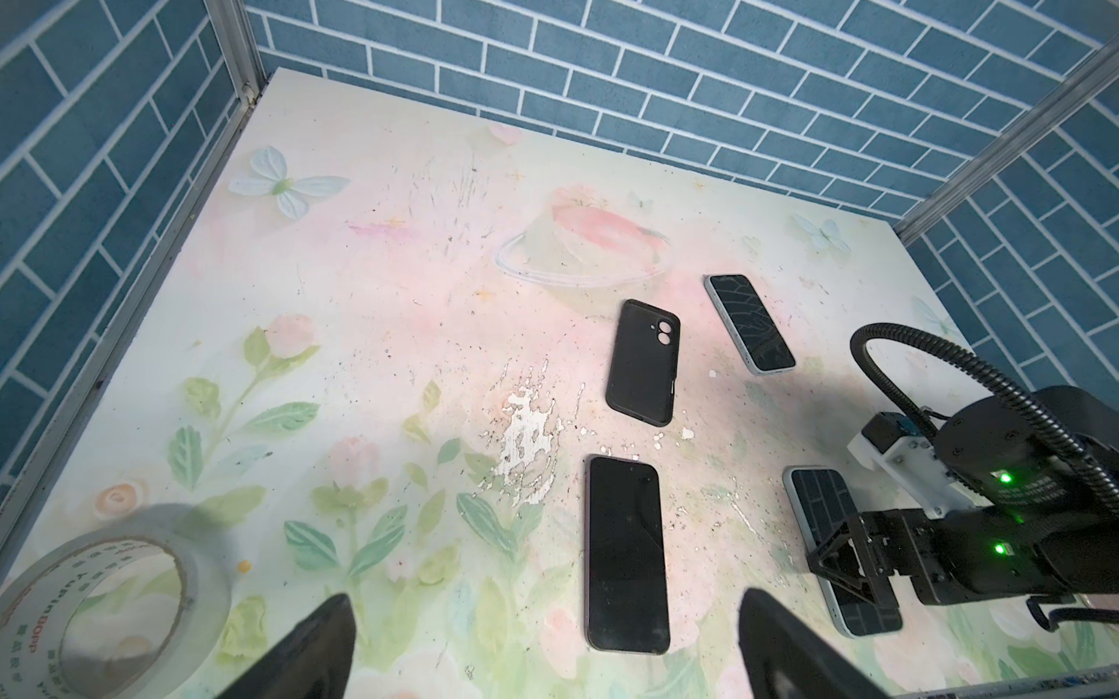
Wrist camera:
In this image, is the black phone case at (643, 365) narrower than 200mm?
Yes.
